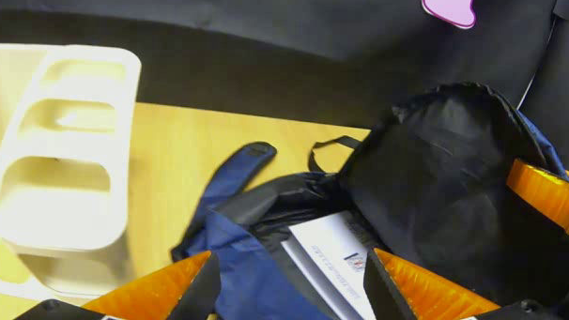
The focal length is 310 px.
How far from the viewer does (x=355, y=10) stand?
1.564ft

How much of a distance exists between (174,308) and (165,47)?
47.2 centimetres

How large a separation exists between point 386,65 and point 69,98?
0.553 metres

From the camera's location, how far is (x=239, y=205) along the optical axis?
312 millimetres

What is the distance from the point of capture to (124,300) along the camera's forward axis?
0.089 meters

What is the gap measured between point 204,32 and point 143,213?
1.109 ft

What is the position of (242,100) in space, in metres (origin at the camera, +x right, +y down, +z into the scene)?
(-0.082, -0.128, 0.559)

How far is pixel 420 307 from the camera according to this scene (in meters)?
0.087

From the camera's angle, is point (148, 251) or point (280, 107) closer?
point (148, 251)

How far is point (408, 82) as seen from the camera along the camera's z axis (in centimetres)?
58.1

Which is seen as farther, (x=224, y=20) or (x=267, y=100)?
(x=267, y=100)

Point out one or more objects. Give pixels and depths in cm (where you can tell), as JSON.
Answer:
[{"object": "white-covered book", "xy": [332, 268]}, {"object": "pale wooden bench", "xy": [171, 160], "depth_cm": 41.7}, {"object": "cream plastic bookshelf", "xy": [30, 179]}]

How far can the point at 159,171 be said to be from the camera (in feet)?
1.277

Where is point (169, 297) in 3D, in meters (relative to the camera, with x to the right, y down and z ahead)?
(-0.044, 0.061, 0.097)

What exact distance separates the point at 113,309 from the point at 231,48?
48.5 centimetres

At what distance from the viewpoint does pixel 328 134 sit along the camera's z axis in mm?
638

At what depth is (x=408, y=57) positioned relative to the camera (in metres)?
0.541

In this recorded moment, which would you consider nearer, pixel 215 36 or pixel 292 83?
pixel 215 36
